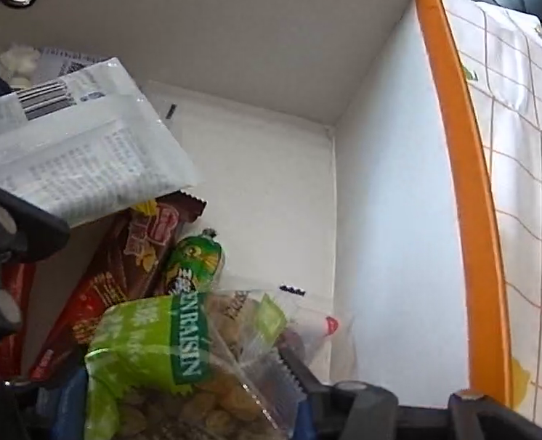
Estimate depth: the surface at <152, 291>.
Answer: About 208mm
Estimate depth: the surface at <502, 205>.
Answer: About 320mm
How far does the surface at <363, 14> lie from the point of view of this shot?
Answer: About 233mm
